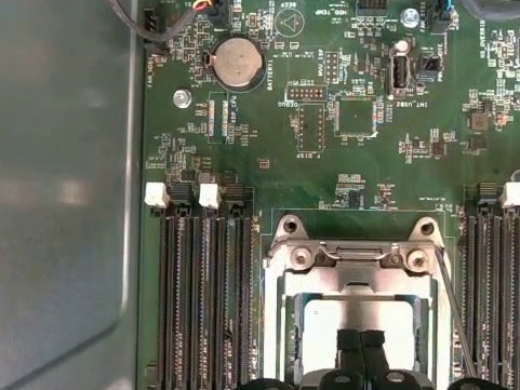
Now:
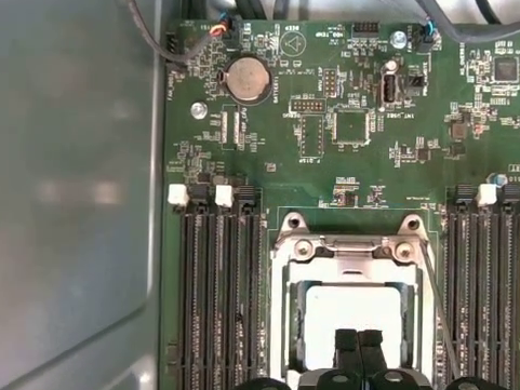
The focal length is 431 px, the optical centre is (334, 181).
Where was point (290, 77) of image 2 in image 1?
[286, 60]
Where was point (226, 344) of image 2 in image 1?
[213, 365]
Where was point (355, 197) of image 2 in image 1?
[360, 197]
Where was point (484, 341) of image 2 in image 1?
[508, 362]
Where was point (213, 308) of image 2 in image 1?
[198, 324]
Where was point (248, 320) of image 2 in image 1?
[238, 338]
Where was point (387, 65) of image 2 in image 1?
[397, 45]
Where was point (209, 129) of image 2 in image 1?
[193, 120]
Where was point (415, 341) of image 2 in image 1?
[430, 363]
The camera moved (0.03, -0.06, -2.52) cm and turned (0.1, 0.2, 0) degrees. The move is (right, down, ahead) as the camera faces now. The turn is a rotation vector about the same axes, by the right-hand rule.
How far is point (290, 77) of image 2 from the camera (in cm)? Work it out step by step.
Same point in image 1: (286, 60)
Lens distortion: small
Corrected for the turn = (286, 60) rotated by (-0.1, -0.2, 0) degrees = (285, 61)
Disparity in y = 61 - 77 = -16 px
Pixels from centre = 61 - 181 = -120 px
Depth = (focal length * move down - pixels from centre * move ahead) / disparity = (431 * (-0.06) - (-120) * (-2.52)) / (-16) = (-25.86 - 302.4) / (-16) = -328.26 / (-16) = 20.5 cm
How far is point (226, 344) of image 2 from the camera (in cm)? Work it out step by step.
Same point in image 1: (213, 365)
Lens distortion: small
Corrected for the turn = (213, 365) rotated by (-0.1, -0.2, 0) degrees = (211, 366)
Disparity in y = 366 - 344 = 22 px
Pixels from centre = 366 - 181 = 185 px
Depth = (focal length * move down - pixels from centre * move ahead) / disparity = (431 * (-0.06) - 185 * (-2.52)) / 22 = (-25.86 - (-466.2)) / 22 = 440.34 / 22 = 20.0 cm
